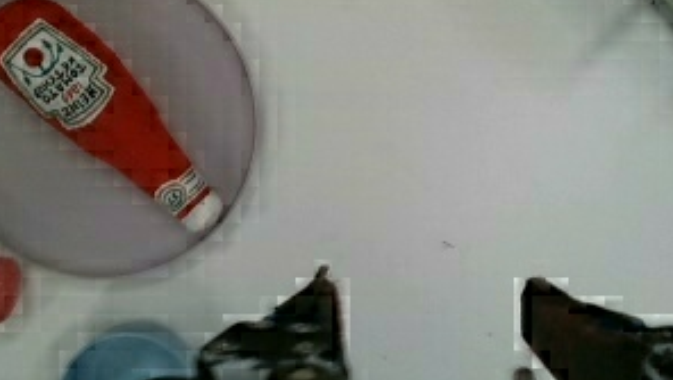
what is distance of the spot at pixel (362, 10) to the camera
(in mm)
584 millimetres
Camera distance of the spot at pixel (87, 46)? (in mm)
516 millimetres
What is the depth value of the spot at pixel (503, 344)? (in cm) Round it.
59 centimetres
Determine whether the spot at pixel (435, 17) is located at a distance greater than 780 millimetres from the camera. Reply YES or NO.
NO
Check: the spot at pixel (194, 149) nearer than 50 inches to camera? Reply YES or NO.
YES
